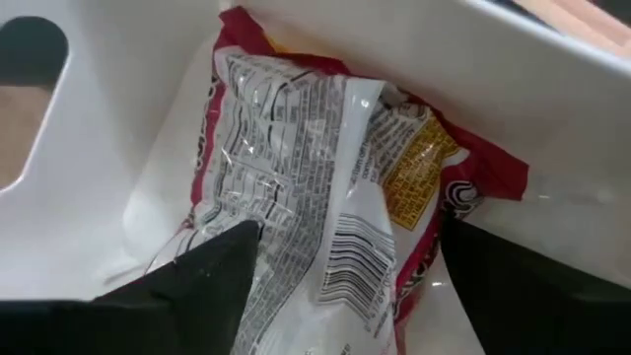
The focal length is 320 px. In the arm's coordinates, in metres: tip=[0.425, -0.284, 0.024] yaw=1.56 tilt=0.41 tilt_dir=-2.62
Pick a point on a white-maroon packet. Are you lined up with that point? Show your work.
White-maroon packet: pixel (315, 177)
Going straight down, the gripper lands at: (352, 232)
Gap right in the picture ≈ -0.008 m
Gap up in the picture ≈ 0.019 m
Picture right, in the arm's axes = (cos(yaw), sin(yaw)) = (cos(1.56), sin(1.56)) = (0.011, 1.000)
Picture up, in the arm's axes = (-sin(yaw), cos(yaw)) = (-1.000, 0.011)
Move = gap right × picture right + gap up × picture up = -0.008 × (0.011, 1.000) + 0.019 × (-1.000, 0.011) = (-0.019, -0.008) m
New position = tip + move = (0.425, -0.284) + (-0.019, -0.008) = (0.406, -0.292) m
Length of the move = √((-0.019)² + (-0.008)²) = 0.021 m
Lined up (within 0.02 m)? 0.021 ≥ 0.02, so no
